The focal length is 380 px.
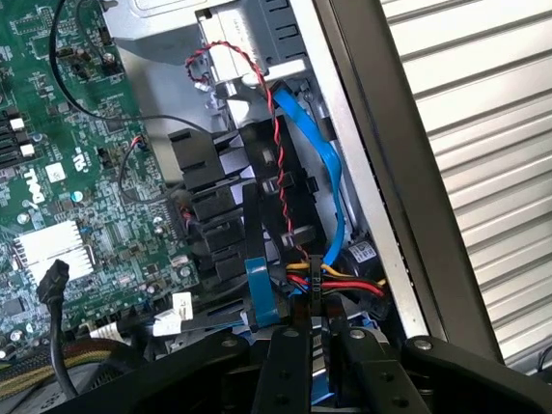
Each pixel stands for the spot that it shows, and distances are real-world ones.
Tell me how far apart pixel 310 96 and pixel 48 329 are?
26.3 cm

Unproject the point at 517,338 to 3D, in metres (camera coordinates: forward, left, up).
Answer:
(0.380, -0.248, -0.135)

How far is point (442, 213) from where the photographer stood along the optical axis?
0.598 feet

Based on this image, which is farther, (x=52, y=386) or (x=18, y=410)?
(x=52, y=386)

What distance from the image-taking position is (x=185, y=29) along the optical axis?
0.239 meters

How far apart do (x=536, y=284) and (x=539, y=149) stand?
5.56 inches

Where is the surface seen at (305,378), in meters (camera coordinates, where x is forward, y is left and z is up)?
(0.081, -0.006, -0.037)

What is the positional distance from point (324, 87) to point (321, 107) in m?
0.023

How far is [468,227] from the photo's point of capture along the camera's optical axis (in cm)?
37.6

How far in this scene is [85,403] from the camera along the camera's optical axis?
78mm

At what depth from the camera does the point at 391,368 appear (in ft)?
0.283

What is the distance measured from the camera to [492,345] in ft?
0.612

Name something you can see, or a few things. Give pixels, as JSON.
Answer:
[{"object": "blue flat cable", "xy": [333, 165]}, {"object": "twisted red-black wire", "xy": [280, 159]}]

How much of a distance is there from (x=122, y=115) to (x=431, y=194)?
0.246 m

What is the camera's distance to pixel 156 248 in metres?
0.309

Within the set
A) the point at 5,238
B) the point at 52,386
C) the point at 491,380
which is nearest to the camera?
the point at 491,380

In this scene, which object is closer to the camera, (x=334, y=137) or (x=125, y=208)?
(x=334, y=137)

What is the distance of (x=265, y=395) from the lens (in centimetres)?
7.5
